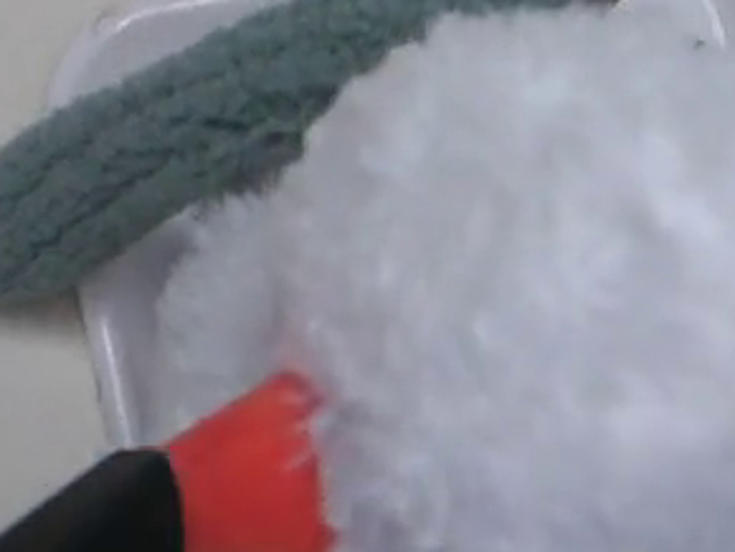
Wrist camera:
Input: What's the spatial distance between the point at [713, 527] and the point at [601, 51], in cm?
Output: 5.8
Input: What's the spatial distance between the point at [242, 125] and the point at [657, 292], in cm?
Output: 11.5
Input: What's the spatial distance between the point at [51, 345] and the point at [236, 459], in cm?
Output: 18.0
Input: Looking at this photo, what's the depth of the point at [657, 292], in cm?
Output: 13.7
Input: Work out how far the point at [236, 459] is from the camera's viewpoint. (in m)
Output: 0.141
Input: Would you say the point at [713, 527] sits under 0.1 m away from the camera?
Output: No.
